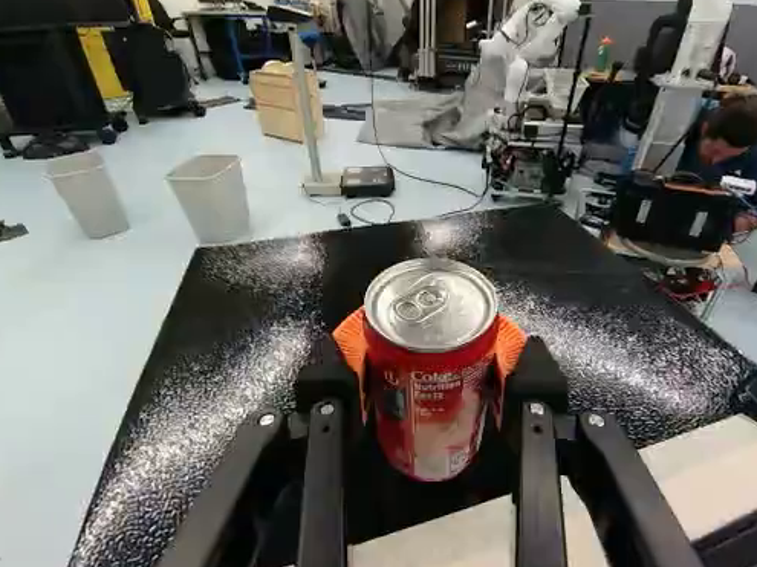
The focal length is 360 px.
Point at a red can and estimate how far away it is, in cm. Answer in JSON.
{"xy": [428, 307], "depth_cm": 15.8}
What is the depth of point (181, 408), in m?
0.257
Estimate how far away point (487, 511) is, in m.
0.205
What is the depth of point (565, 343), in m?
0.307
